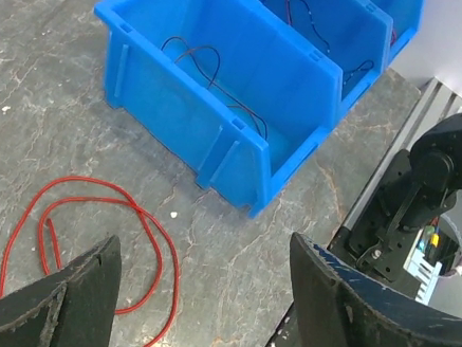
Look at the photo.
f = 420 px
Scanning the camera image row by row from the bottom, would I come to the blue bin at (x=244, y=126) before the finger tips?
No.
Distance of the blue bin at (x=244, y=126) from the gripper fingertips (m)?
It's 0.227 m.
